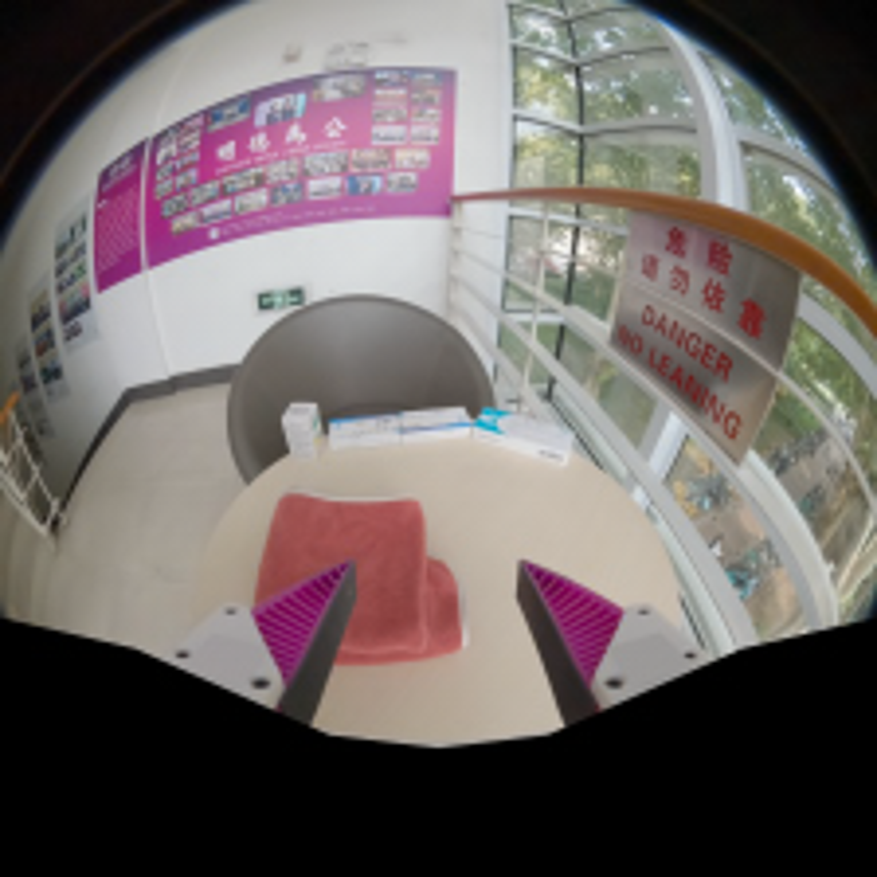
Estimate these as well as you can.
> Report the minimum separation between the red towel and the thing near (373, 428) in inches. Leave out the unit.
6.0
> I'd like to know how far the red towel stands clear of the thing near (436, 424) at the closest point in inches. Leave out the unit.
6.6
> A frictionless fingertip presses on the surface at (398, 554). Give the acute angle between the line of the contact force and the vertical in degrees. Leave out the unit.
1
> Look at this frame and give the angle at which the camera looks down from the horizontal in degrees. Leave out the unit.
38
